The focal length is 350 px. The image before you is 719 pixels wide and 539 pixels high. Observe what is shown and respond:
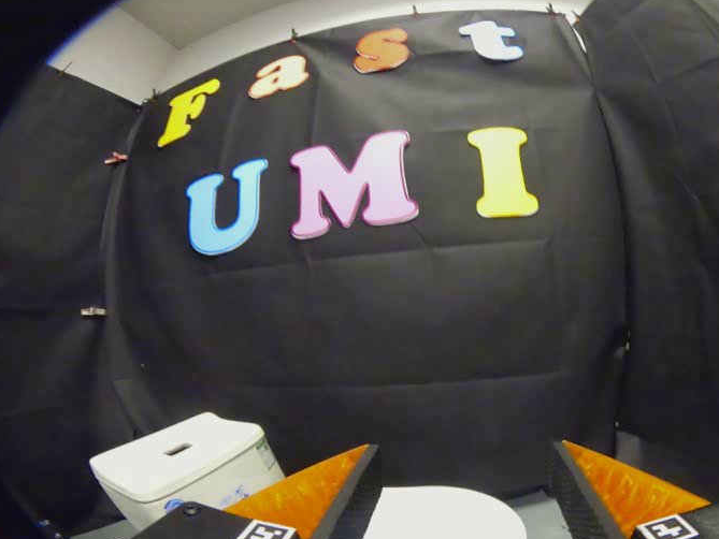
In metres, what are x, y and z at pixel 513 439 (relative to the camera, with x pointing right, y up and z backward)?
(0.430, -0.592, -0.845)

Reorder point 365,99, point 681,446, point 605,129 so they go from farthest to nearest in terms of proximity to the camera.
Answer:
1. point 365,99
2. point 605,129
3. point 681,446

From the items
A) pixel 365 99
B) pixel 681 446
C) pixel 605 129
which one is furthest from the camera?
pixel 365 99

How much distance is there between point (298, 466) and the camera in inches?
40.23

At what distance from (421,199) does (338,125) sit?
42.7cm

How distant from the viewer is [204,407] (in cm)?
111.5

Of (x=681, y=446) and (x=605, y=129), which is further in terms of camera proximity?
(x=605, y=129)

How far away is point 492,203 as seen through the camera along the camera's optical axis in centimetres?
88.6

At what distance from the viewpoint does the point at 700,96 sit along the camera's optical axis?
358mm

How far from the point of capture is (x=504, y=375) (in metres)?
0.860

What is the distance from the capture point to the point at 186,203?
3.875 ft

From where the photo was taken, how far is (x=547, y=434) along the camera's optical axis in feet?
2.687

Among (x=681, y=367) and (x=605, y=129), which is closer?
(x=681, y=367)

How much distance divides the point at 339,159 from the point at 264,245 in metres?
0.374

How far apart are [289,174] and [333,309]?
0.514 meters

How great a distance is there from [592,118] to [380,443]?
1368 mm

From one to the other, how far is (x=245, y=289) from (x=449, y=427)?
79.7 cm

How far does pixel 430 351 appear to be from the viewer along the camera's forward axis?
3.007ft

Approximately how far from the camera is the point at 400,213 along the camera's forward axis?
960 mm

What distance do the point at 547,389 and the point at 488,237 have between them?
0.533m

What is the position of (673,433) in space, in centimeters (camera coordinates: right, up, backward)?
(81.1, -51.4, -53.4)

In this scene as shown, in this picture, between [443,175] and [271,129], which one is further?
[271,129]

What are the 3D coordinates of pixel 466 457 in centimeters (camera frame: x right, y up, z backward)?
(29.2, -66.8, -88.0)
